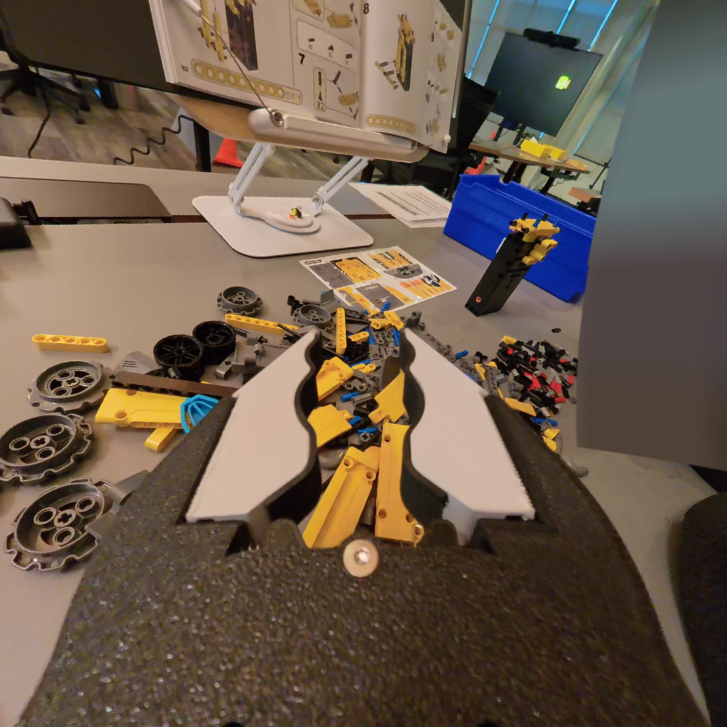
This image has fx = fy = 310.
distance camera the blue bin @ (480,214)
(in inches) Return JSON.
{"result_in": 21.6}
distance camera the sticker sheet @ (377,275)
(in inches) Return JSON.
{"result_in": 16.3}
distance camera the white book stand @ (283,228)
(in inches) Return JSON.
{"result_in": 16.5}
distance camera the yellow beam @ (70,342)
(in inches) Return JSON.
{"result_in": 8.3}
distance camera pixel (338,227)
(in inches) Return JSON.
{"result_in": 19.0}
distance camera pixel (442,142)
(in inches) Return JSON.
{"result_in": 16.9}
